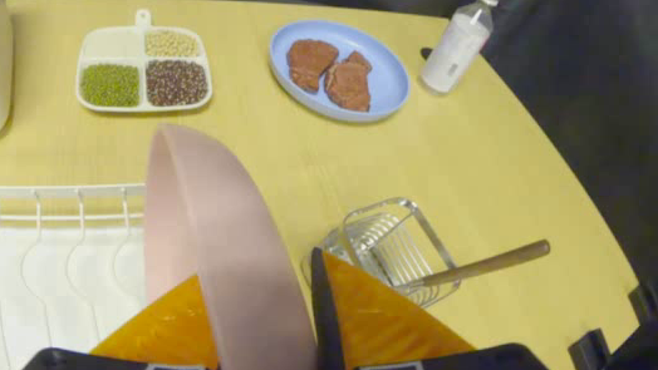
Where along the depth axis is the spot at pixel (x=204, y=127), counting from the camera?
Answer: 44.3 cm.
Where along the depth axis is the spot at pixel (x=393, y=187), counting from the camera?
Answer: 49.3 cm.
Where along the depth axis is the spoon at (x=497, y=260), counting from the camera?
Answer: 27.9 cm.
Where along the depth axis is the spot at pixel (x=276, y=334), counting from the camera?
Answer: 9.0 cm.
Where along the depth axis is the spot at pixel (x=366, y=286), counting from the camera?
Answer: 12.5 cm.
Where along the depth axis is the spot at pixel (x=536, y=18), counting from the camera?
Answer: 103.5 cm.
